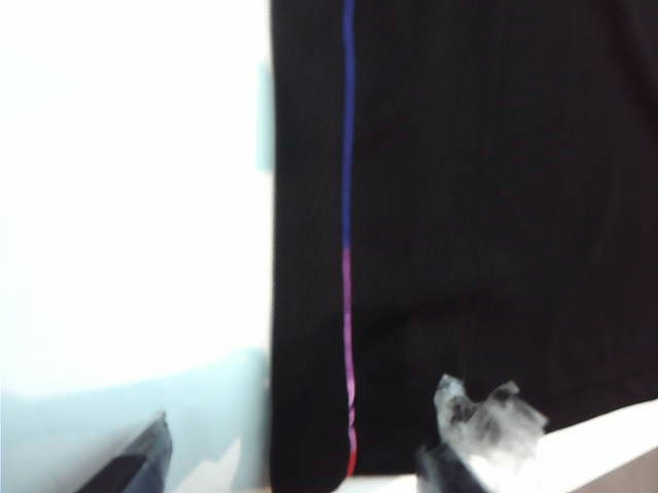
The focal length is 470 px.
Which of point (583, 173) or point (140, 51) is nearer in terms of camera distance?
point (140, 51)

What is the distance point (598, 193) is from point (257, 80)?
0.503ft

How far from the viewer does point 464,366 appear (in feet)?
0.548

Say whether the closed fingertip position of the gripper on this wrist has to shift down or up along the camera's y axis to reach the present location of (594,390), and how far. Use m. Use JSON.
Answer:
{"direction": "down", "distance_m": 0.028}

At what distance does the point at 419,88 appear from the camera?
141 mm

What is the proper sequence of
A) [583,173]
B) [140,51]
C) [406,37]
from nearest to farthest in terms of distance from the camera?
[140,51]
[406,37]
[583,173]

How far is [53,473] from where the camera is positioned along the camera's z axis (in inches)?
4.08

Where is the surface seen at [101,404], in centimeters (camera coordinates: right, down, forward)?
(-5.4, 3.6, 10.7)

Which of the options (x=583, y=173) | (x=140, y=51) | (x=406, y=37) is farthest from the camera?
(x=583, y=173)

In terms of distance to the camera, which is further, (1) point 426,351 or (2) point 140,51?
(1) point 426,351

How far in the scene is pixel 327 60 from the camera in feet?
0.411

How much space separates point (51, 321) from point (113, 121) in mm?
45

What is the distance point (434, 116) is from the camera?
145 millimetres

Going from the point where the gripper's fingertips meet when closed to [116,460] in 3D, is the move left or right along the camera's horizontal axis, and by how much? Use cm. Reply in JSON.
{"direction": "left", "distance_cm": 2.9}

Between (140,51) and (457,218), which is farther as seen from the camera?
(457,218)

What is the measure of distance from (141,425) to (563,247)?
0.163 metres

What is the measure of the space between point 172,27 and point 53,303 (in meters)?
0.066

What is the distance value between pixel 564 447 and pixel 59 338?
20.8cm

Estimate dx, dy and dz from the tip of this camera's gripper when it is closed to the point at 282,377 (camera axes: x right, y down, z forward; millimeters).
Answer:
(-6, -2, 36)

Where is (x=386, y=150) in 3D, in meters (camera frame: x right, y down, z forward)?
(0.014, -0.029, 0.139)

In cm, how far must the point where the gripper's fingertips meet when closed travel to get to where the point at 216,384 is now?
3.4

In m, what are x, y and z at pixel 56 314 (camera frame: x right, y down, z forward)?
(-0.060, 0.014, 0.100)

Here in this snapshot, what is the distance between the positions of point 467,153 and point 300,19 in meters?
0.069

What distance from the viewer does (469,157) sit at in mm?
156

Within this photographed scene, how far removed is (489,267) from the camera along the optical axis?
0.163 meters

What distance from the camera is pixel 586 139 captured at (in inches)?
7.45

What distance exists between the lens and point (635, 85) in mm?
198
